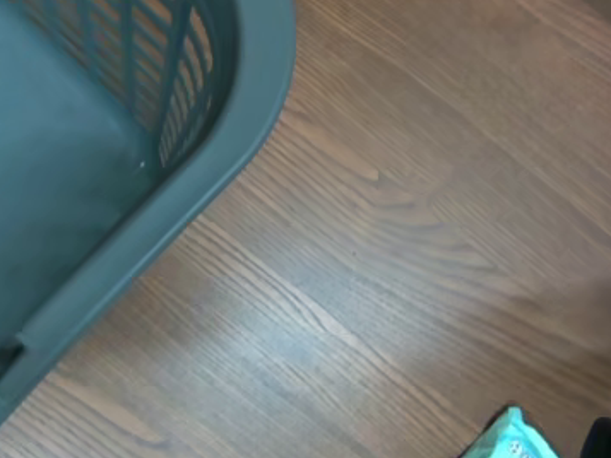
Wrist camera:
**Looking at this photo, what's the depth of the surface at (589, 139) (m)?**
0.540 m

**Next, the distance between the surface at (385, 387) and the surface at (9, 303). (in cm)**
31.4 cm

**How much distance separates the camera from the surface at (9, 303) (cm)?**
40.8 cm

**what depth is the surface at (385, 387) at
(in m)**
0.473 m

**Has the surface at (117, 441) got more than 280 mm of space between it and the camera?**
Yes

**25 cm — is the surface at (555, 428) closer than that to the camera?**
No

